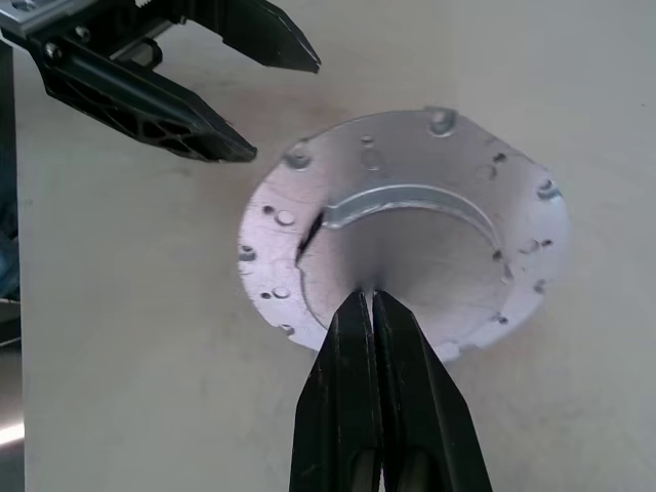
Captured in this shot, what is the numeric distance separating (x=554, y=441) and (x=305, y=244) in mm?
126

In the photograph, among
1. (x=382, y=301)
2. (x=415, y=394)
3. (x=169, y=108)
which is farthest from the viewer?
(x=169, y=108)

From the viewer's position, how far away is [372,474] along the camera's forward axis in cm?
5.8

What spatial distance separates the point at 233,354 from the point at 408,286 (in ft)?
0.315

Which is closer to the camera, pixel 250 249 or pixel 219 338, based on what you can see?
pixel 250 249

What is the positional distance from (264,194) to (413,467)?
2.55 inches

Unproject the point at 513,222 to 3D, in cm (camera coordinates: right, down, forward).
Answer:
(4.7, -0.5, 10.0)

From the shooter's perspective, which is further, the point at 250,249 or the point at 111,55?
the point at 111,55

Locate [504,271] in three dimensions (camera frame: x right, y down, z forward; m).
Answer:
(0.046, 0.007, 0.103)

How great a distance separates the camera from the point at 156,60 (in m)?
0.179

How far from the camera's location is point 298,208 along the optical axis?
9.8cm

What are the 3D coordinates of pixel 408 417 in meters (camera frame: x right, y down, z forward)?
(0.013, 0.027, 0.062)

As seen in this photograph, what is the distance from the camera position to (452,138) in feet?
0.294

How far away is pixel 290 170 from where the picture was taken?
0.309 feet

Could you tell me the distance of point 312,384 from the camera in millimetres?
70

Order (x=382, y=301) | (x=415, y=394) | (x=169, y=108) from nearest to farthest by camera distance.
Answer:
(x=415, y=394), (x=382, y=301), (x=169, y=108)

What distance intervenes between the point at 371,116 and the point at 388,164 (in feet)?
0.038

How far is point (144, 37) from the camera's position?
0.553 ft

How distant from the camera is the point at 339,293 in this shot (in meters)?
0.104

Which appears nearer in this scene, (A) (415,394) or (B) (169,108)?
(A) (415,394)

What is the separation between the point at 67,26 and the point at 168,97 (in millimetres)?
43

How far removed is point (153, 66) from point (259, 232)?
0.123m

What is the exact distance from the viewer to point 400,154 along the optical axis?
0.092 m
